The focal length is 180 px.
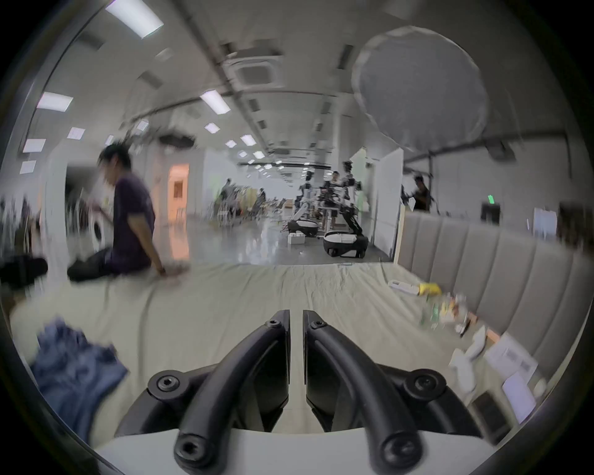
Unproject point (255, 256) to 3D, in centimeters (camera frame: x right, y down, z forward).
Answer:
(-66.5, 30.1, 270.9)

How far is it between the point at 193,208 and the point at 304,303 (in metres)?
7.21

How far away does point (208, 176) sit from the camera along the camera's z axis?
19.912 feet

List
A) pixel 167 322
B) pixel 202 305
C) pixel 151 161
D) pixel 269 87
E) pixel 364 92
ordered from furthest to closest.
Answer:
1. pixel 151 161
2. pixel 269 87
3. pixel 364 92
4. pixel 202 305
5. pixel 167 322

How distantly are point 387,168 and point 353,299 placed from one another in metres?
2.87

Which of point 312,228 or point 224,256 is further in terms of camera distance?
point 312,228

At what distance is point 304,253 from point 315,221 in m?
1.37

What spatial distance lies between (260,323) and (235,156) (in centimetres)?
691.0

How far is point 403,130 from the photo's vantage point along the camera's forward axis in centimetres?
85.8

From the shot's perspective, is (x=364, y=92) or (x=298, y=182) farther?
(x=298, y=182)

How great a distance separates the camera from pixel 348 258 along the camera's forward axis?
2.53 m

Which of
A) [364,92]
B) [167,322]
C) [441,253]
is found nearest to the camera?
[167,322]

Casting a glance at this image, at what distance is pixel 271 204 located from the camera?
20.059 ft

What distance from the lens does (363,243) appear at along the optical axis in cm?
255.7

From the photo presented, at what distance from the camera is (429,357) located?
276 millimetres

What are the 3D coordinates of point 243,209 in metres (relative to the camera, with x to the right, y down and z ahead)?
(-1.926, -1.026, 6.069)

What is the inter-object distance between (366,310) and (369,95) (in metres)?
1.18

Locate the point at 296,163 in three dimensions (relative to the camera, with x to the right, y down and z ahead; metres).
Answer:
(-0.017, -2.767, 6.200)

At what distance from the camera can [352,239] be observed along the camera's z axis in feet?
8.37

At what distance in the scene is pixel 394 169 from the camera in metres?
2.40

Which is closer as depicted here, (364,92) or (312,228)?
(364,92)

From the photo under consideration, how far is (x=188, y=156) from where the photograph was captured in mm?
5813

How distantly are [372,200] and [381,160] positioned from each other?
0.89 metres
